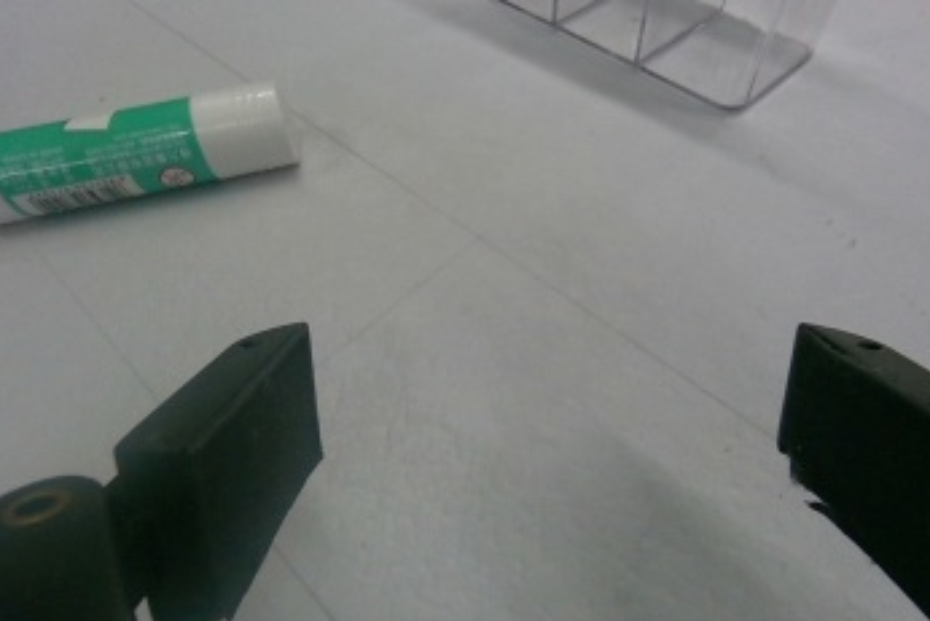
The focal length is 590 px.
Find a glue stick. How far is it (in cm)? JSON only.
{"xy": [114, 149], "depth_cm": 16.6}
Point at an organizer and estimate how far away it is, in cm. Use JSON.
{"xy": [681, 41], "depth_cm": 23.1}
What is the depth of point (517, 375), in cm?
14.5
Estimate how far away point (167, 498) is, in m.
0.062
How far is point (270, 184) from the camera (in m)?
0.188
